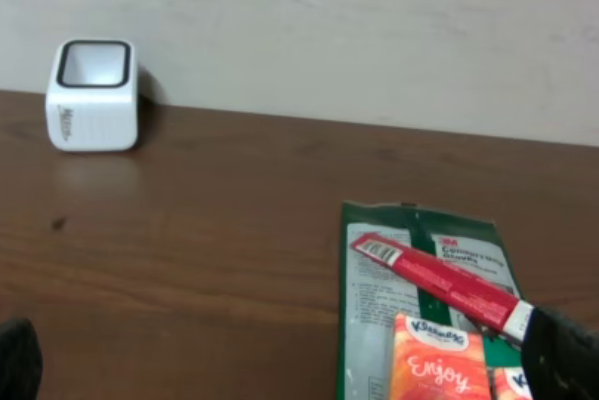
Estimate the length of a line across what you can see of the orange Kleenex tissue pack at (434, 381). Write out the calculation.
True span ≈ 5.0 cm
Endpoints: (391, 381), (488, 381)
Span in the image = 488 - 391 = 97 px
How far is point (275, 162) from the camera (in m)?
0.51
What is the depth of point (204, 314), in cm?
32.2
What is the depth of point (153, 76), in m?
0.61
